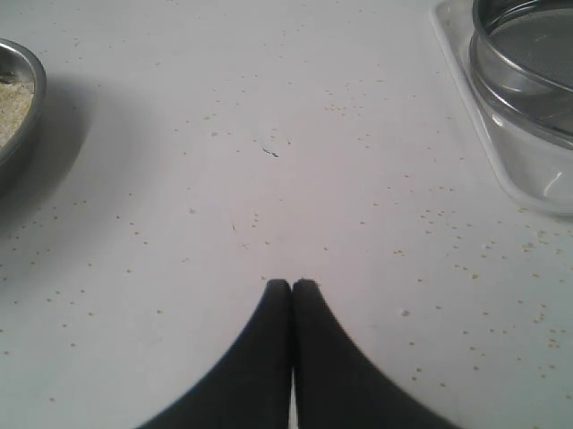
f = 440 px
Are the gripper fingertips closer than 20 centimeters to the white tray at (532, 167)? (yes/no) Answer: No
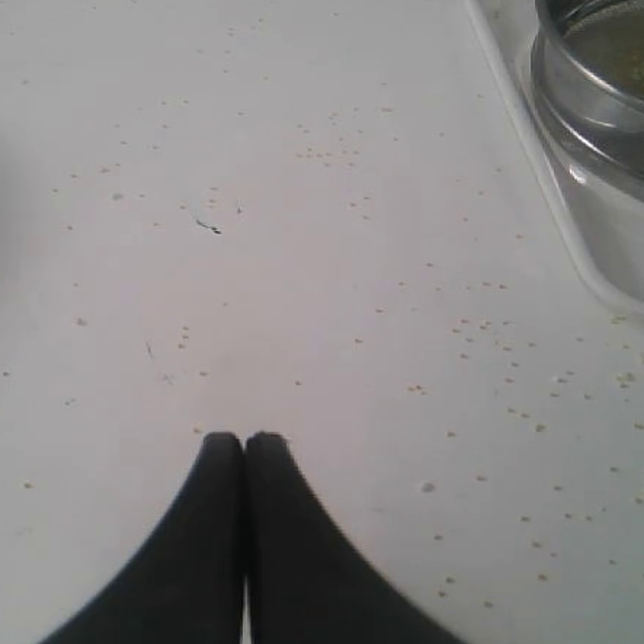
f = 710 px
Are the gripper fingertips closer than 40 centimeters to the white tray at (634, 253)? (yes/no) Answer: Yes
